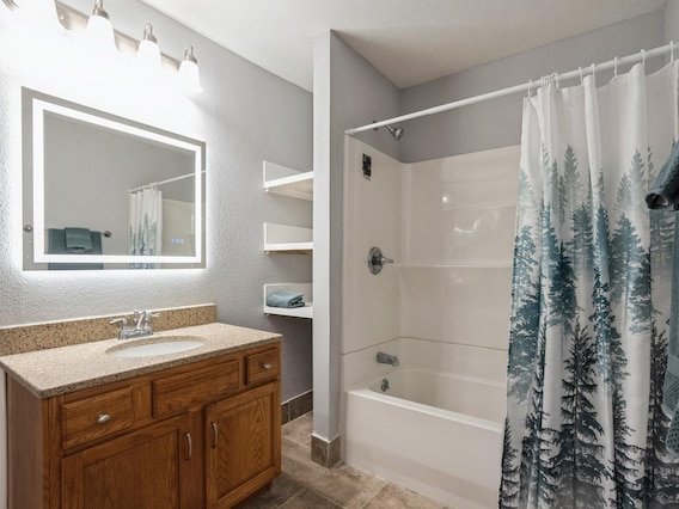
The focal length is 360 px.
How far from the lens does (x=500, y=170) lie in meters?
2.28

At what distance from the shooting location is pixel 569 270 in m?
1.41

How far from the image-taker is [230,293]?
2.17 meters

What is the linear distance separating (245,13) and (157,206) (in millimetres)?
1101

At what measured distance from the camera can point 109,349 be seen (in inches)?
59.4

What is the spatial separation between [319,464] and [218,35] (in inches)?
98.8

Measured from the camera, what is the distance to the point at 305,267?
2.71m

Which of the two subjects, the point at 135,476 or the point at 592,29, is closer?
the point at 135,476

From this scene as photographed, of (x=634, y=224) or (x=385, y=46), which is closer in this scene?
(x=634, y=224)

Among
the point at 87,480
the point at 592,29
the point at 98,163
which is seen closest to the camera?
the point at 87,480

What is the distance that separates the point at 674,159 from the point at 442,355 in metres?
1.92

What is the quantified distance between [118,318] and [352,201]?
52.8 inches

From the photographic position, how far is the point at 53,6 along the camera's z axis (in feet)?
4.59

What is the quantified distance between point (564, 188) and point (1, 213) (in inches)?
86.9

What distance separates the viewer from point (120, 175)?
67.9 inches

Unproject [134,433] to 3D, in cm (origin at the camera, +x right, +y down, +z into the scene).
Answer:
(-71, 62, 125)

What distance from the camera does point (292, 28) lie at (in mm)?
1993

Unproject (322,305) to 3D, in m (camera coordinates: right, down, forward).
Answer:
(-0.10, 0.29, 2.03)

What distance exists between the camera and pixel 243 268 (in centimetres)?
225

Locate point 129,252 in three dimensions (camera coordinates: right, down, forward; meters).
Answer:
(-1.01, -0.01, 1.74)

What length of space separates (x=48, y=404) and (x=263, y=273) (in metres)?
1.40

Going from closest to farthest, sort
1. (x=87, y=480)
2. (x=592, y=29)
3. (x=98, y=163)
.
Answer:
(x=87, y=480), (x=98, y=163), (x=592, y=29)
